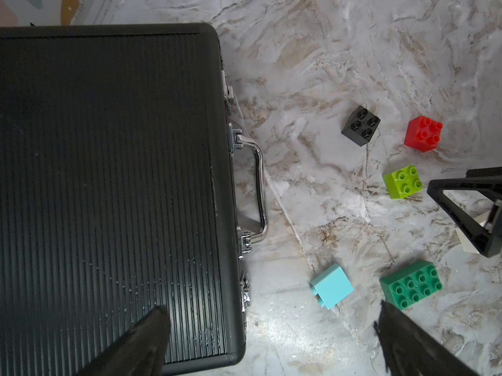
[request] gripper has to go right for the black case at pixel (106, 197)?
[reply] no
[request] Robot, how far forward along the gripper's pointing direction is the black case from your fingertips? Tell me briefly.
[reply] 3.9in.
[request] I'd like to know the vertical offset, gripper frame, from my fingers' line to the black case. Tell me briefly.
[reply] Move 0.2in up.
